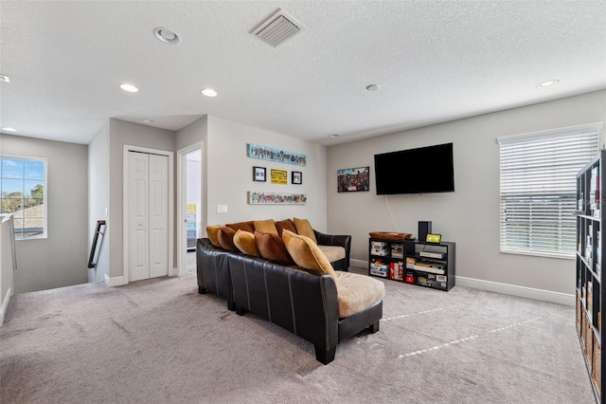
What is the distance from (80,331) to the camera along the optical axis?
98.2 inches

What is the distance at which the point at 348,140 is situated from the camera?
211 inches

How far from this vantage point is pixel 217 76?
8.97 ft

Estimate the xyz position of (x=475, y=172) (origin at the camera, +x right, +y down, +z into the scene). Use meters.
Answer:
(2.53, -0.44, 3.90)

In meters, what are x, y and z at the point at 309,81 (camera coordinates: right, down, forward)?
(0.07, -1.29, 2.83)

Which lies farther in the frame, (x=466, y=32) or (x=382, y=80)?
(x=382, y=80)

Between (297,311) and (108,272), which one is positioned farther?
(108,272)

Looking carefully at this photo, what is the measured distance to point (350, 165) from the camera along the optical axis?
5438 mm

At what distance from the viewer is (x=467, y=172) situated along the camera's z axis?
398 centimetres

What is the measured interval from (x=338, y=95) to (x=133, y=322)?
331 cm

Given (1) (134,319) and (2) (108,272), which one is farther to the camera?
(2) (108,272)

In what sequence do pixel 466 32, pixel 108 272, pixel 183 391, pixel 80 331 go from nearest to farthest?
1. pixel 183 391
2. pixel 466 32
3. pixel 80 331
4. pixel 108 272

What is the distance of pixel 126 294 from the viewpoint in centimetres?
356

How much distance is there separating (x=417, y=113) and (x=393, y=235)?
189 centimetres

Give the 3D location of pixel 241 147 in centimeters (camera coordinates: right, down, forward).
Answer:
(-99, -88, 430)

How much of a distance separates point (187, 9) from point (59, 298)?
378cm

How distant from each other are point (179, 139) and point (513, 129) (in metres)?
5.06

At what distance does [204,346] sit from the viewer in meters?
2.22

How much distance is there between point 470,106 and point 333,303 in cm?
322

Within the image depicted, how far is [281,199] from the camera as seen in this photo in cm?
489

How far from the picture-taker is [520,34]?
6.72ft

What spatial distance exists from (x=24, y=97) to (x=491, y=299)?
620 centimetres

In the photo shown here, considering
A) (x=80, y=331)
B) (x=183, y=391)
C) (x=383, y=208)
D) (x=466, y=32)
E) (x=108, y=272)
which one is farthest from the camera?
(x=383, y=208)
